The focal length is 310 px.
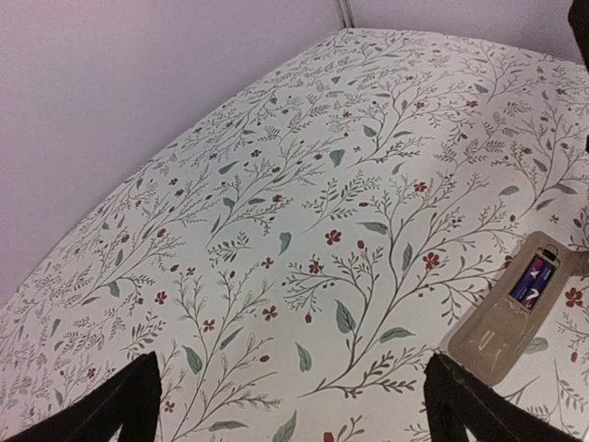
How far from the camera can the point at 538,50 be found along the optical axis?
432 millimetres

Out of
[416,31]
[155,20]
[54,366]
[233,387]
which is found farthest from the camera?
[416,31]

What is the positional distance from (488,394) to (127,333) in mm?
343

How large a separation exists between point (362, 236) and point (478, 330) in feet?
0.456

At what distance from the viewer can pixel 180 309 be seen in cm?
30.0

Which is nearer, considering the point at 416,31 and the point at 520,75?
the point at 520,75

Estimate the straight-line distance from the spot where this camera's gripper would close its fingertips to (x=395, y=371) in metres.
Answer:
0.143

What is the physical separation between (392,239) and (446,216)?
5.7 centimetres

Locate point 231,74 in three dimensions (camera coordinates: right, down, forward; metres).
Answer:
(-0.129, -0.306, 0.619)

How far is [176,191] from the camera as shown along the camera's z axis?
0.447 metres

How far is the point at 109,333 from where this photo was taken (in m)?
0.308

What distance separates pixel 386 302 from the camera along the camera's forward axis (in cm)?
23.8

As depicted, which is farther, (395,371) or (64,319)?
(64,319)

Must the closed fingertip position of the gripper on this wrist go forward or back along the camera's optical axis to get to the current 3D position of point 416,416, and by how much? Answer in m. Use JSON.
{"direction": "forward", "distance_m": 0.079}

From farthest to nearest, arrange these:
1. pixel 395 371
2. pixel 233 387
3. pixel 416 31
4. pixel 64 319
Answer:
pixel 416 31 → pixel 64 319 → pixel 233 387 → pixel 395 371

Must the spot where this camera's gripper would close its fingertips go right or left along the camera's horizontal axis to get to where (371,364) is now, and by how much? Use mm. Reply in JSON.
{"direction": "right", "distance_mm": 58}

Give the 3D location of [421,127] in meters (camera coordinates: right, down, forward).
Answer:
(0.163, -0.113, 0.364)

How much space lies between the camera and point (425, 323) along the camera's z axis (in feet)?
0.705

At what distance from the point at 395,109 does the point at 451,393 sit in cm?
40.2

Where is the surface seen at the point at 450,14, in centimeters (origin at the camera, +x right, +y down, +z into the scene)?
(35.3, -45.1, 53.8)

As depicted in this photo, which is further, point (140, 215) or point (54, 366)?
point (140, 215)

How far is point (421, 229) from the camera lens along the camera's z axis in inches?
10.68

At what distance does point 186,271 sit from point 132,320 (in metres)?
0.088

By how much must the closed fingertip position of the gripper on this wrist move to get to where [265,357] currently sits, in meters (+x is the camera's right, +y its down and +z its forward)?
(-0.022, 0.064, 0.147)

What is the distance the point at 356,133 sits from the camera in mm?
397

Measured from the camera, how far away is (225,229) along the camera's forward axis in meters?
0.357

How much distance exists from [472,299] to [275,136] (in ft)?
1.132
